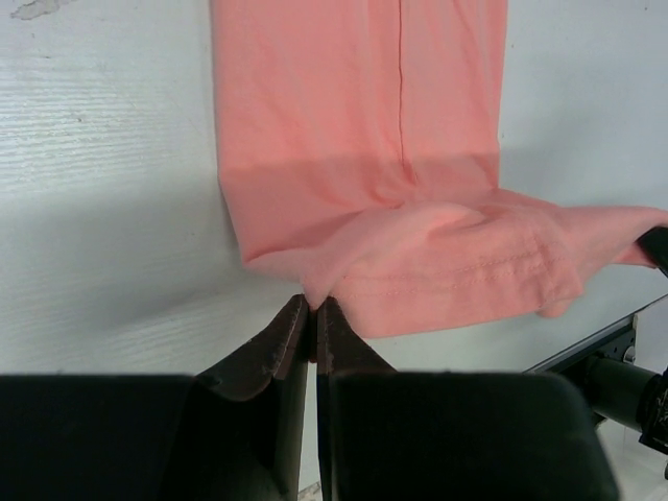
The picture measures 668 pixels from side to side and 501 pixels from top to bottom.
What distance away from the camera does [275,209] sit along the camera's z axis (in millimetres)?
229

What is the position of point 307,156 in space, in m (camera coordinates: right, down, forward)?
(-0.013, -0.058, 0.236)

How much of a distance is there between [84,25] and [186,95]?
0.159ft

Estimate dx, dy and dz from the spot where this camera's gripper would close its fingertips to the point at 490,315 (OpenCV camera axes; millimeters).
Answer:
(77, 9, 33)

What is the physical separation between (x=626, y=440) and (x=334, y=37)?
615mm

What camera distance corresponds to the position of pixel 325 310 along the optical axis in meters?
0.123

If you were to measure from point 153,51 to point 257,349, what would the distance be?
16.6 centimetres

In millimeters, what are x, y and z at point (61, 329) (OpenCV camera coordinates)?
(-124, 33, 187)

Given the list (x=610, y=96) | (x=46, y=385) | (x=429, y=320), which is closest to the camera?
(x=46, y=385)

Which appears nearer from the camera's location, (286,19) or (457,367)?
(286,19)

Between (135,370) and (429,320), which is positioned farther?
(135,370)

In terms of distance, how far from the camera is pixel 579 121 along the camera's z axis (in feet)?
1.246

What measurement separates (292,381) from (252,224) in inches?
6.25

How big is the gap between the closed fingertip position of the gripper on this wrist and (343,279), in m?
0.016

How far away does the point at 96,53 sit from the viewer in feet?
0.585

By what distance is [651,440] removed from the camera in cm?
37.4

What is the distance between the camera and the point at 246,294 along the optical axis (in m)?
0.232

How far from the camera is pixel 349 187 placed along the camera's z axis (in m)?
0.252

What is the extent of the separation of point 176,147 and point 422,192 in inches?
6.30

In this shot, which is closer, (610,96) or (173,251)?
(173,251)

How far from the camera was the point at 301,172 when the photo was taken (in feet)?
0.773

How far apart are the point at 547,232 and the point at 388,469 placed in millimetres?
198

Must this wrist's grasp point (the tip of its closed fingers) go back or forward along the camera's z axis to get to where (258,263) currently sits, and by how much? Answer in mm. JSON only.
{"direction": "forward", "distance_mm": 65}

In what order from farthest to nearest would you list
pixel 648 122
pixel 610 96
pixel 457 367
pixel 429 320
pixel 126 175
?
1. pixel 648 122
2. pixel 610 96
3. pixel 457 367
4. pixel 126 175
5. pixel 429 320

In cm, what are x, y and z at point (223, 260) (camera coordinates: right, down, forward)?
(-5.8, 0.2, 22.3)

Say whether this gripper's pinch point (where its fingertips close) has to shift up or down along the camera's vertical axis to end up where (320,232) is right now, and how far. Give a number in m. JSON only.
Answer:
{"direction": "up", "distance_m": 0.032}

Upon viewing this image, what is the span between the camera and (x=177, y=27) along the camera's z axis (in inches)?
7.62
